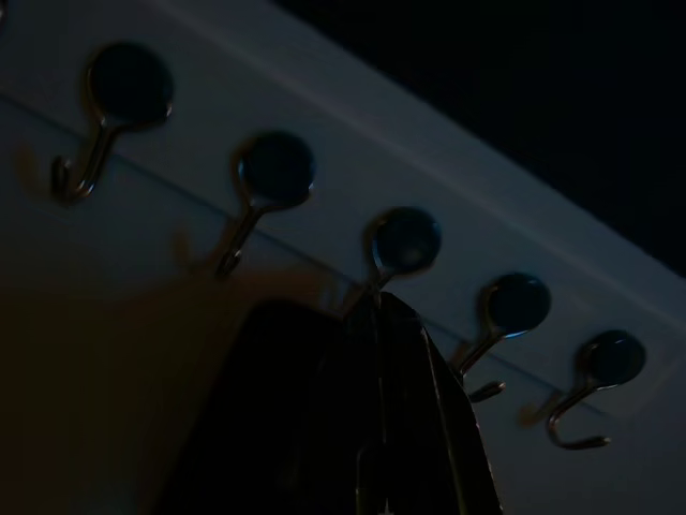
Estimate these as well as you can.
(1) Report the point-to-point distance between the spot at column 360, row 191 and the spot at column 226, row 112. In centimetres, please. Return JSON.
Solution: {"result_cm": 4.1}
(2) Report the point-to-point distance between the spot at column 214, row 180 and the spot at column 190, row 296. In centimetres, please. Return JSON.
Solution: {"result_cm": 3.4}
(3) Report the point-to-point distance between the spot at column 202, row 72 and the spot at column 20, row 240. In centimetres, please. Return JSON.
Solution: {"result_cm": 6.5}
